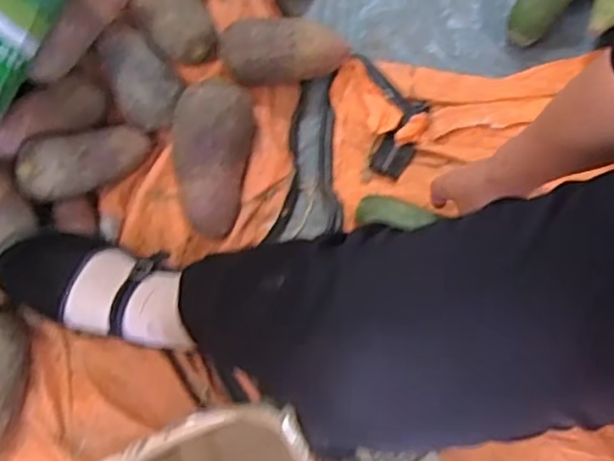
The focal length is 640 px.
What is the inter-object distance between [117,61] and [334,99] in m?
0.250

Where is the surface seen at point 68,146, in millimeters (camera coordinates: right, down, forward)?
(-240, -87, 671)

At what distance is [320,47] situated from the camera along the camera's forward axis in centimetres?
70.0

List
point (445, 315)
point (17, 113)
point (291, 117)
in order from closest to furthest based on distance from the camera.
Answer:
1. point (445, 315)
2. point (17, 113)
3. point (291, 117)

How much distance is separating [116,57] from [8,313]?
0.301m

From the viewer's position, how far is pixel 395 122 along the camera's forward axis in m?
0.735

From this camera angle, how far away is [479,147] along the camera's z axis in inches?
28.68

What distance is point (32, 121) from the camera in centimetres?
68.3

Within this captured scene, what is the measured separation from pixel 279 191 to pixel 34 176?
0.247 m

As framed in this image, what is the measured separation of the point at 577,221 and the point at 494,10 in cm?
53.2

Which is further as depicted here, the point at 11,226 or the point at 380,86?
the point at 380,86

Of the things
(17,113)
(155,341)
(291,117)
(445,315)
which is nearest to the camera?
(445,315)

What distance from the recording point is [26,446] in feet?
2.341

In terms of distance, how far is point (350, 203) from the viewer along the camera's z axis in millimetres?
727

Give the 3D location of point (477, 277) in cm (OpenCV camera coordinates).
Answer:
(8.6, 2.4, 31.9)

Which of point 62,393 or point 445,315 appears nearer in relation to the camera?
point 445,315

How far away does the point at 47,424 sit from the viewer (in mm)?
695

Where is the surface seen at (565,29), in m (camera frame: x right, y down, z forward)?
(0.320, -0.250, 0.763)

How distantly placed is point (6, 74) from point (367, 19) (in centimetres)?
40.7

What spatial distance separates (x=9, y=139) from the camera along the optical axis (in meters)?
0.670

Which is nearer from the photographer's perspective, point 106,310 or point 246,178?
point 106,310

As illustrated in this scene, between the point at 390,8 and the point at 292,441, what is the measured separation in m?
0.601

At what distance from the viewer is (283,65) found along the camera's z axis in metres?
0.715
